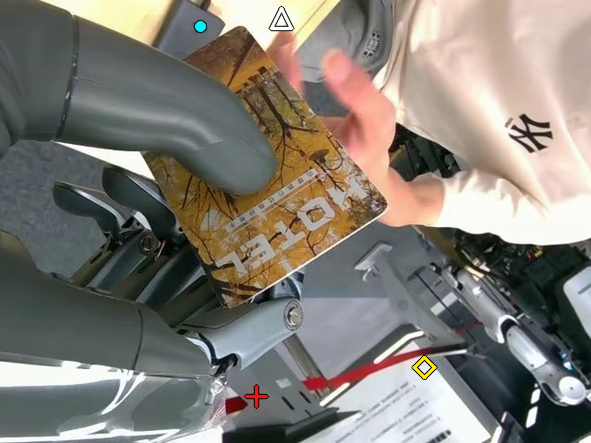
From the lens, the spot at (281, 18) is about 44.5 centimeters away.
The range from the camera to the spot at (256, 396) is 118.1 centimeters.
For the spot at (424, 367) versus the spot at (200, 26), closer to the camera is the spot at (200, 26).
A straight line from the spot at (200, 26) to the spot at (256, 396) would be 105.7 centimeters long.
